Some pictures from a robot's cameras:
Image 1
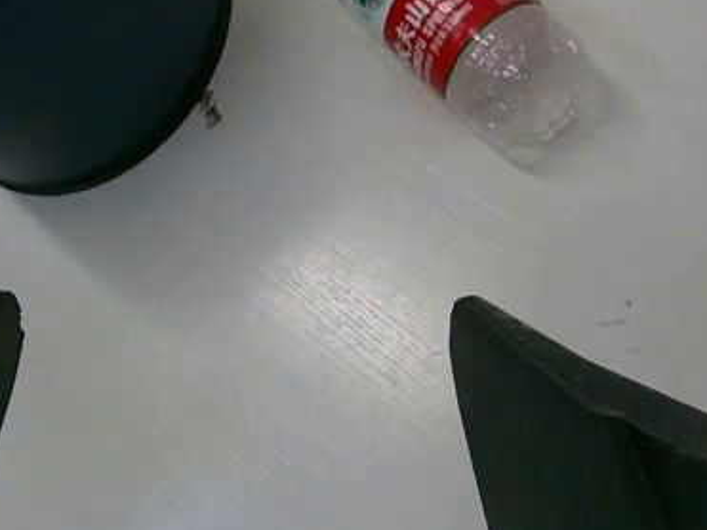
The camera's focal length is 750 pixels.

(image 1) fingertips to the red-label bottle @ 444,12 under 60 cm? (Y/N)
Y
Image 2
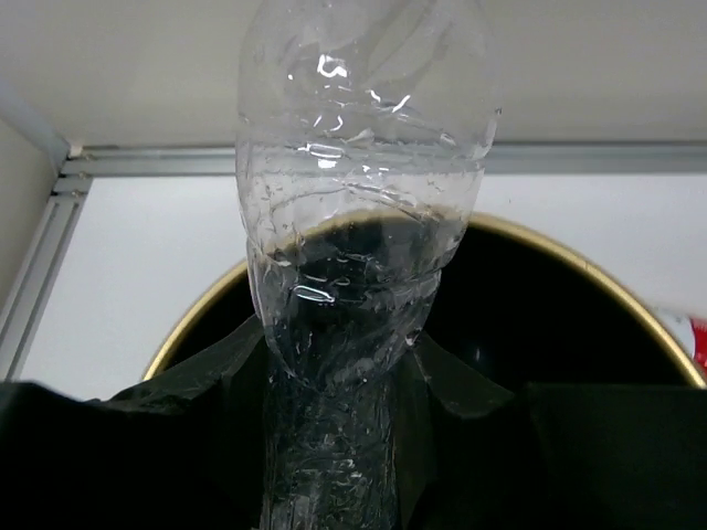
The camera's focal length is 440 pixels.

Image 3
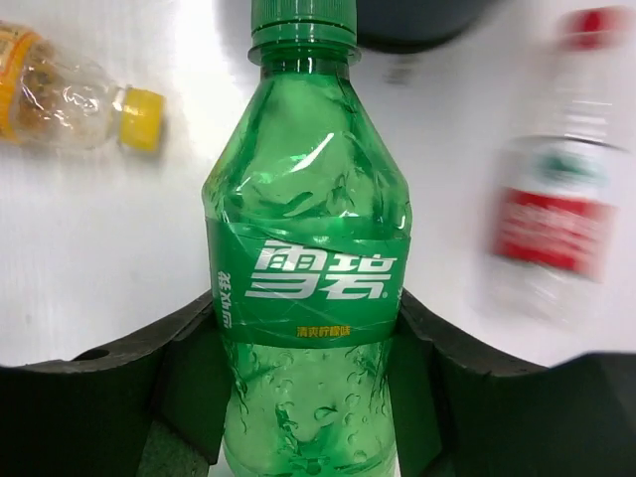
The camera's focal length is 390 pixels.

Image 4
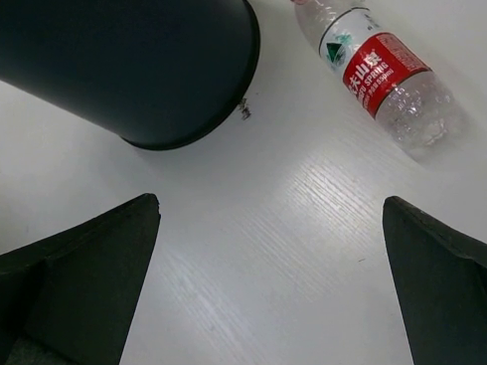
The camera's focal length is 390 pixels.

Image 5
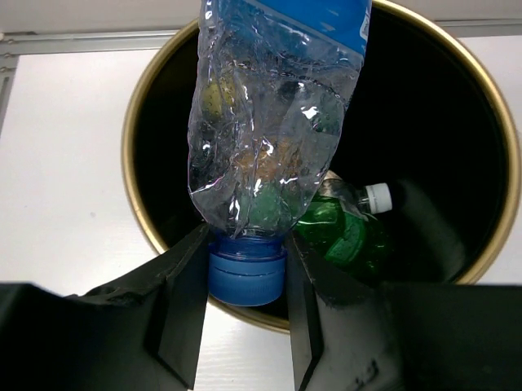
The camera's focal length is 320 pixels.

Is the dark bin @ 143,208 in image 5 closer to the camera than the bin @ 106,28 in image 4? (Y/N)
Y
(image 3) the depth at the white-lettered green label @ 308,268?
8.5 cm
